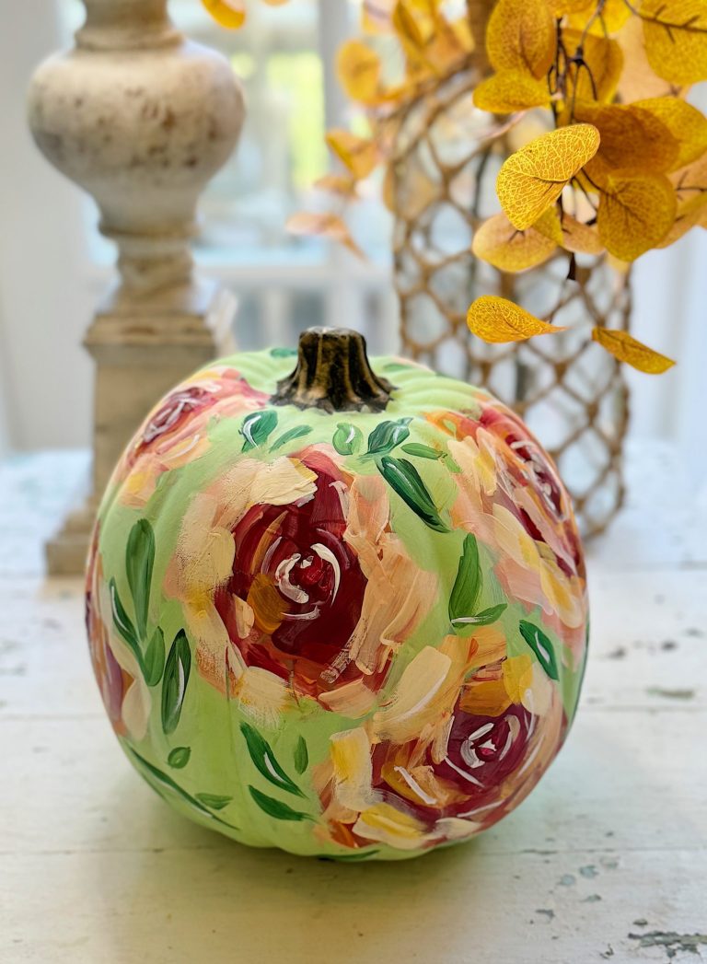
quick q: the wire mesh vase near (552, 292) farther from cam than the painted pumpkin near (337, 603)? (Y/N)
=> Y
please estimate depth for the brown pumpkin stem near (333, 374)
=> About 77.6 centimeters.
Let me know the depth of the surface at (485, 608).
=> Its depth is about 73.6 centimeters.
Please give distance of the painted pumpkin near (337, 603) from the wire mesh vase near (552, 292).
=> About 45.6 centimeters apart.
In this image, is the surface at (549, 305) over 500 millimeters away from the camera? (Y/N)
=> Y
